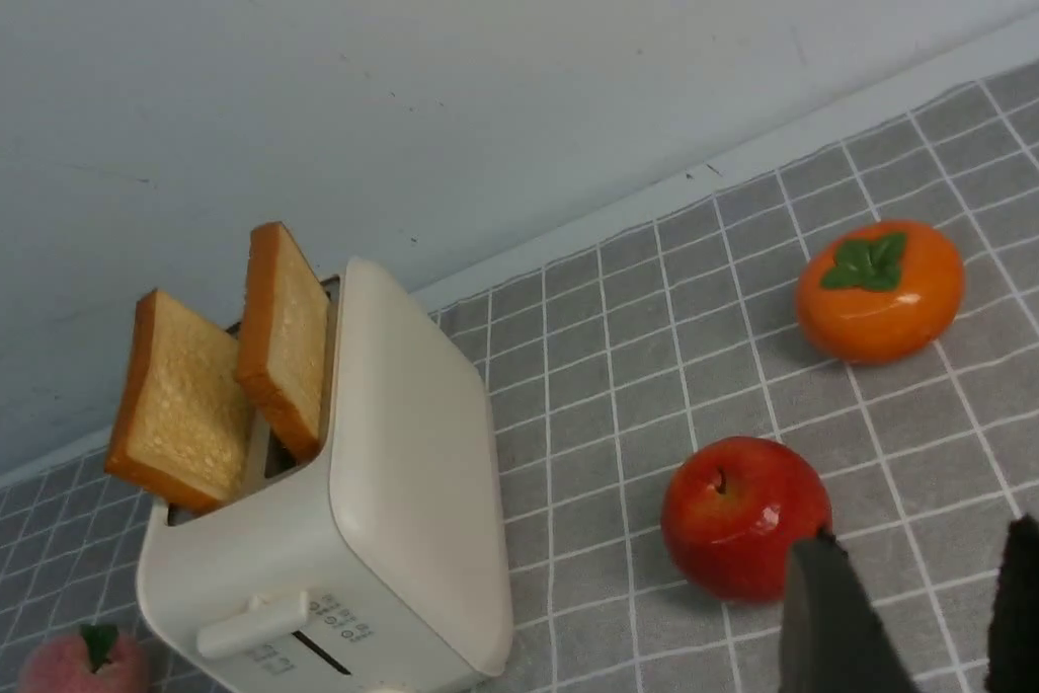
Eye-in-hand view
Is the red apple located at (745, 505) lost if only the right half of the frame is kept?
No.

Were the photo reflected across its horizontal midline, where would the red apple end up, left or right?
Right.

